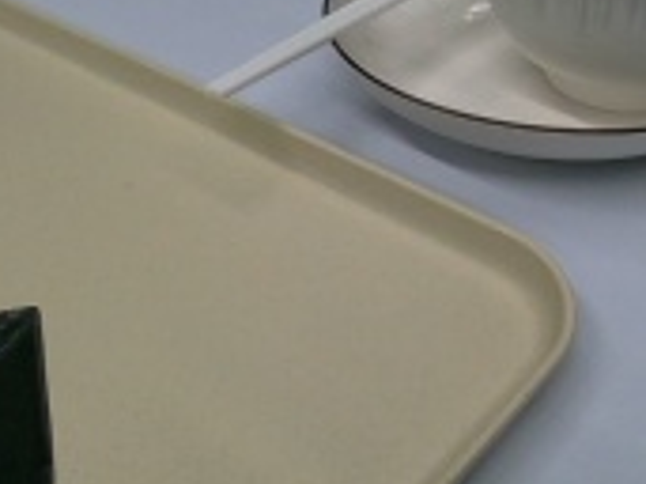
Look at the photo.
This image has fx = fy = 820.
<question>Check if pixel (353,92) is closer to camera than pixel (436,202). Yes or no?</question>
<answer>No.</answer>
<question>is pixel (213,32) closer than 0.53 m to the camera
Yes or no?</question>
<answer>Yes.</answer>
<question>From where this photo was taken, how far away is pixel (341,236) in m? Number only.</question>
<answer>0.261</answer>
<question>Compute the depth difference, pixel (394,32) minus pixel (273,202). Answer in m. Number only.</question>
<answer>0.070</answer>
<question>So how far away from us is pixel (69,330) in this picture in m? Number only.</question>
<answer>0.239</answer>
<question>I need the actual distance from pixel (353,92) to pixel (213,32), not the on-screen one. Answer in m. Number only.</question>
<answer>0.084</answer>
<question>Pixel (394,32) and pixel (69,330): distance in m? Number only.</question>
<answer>0.187</answer>
